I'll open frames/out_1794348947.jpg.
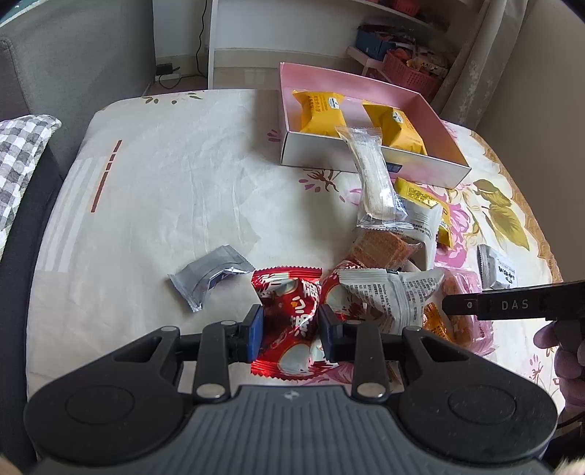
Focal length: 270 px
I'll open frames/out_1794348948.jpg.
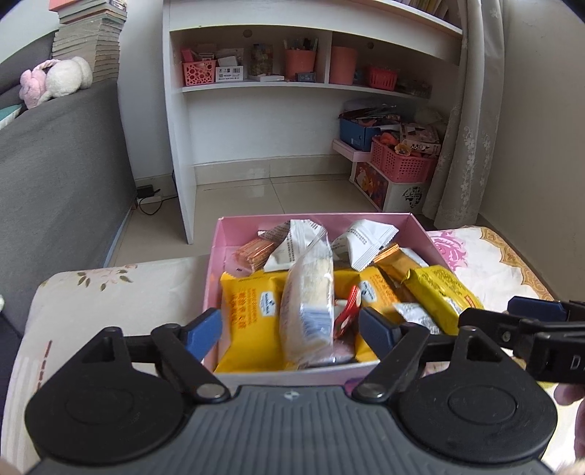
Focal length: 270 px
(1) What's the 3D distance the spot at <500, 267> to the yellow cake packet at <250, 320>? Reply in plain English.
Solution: About 15 inches apart.
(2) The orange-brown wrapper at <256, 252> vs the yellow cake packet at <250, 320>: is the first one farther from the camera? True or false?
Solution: True.
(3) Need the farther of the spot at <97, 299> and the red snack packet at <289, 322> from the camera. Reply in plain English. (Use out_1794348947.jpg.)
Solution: Farther: the spot at <97, 299>
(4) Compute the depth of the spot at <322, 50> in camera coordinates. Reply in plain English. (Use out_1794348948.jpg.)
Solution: Around 30 inches.
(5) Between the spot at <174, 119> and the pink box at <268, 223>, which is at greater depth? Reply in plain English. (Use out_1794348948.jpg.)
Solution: The spot at <174, 119> is farther.
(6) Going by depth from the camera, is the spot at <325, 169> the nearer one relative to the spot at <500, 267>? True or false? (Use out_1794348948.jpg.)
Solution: False.
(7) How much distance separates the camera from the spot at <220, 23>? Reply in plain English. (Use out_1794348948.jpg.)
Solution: Depth: 18 inches.
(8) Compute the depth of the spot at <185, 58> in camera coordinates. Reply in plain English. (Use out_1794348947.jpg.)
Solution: It's about 34 inches away.
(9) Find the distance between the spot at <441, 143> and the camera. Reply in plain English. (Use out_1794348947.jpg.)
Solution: Around 14 inches.
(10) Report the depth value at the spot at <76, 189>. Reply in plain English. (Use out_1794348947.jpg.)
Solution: Approximately 9 inches.
